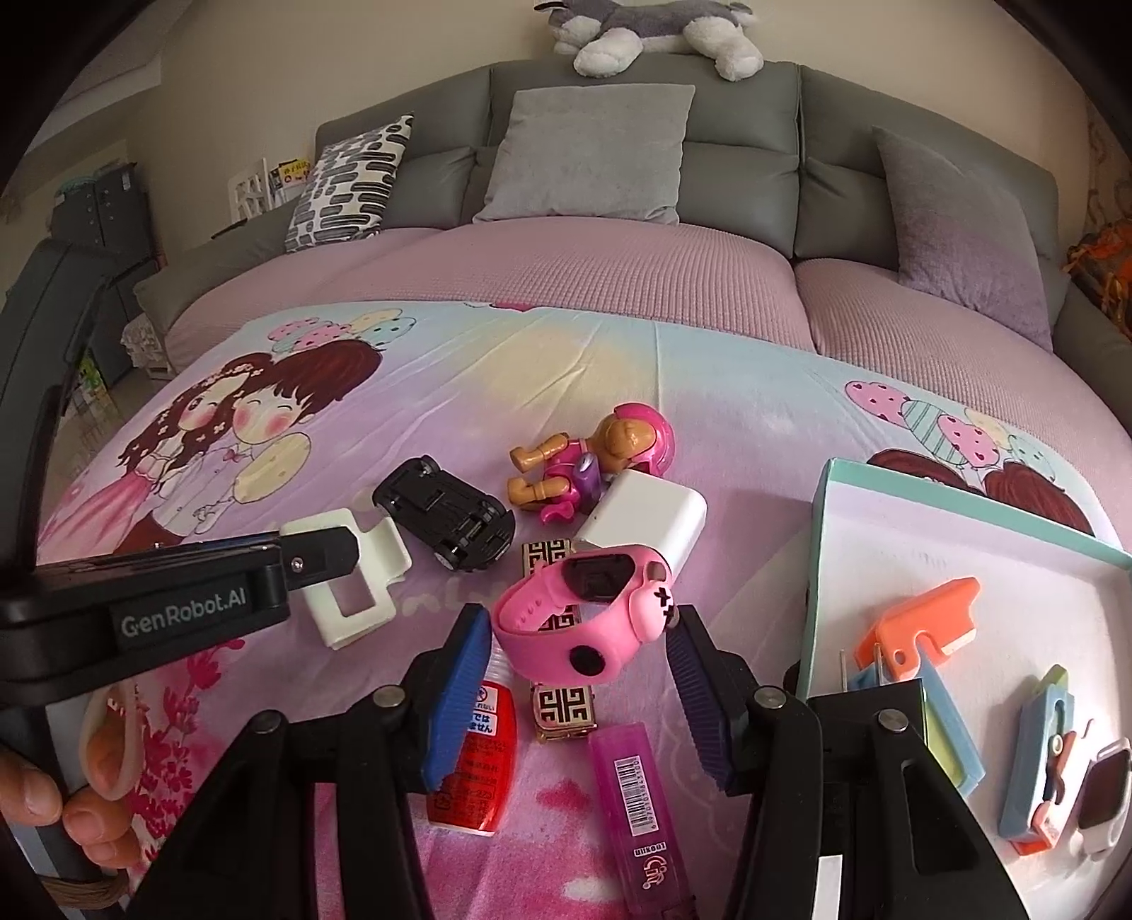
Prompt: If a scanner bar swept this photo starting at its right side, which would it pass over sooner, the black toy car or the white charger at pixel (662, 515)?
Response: The white charger.

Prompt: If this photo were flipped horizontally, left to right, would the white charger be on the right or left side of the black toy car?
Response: Left.

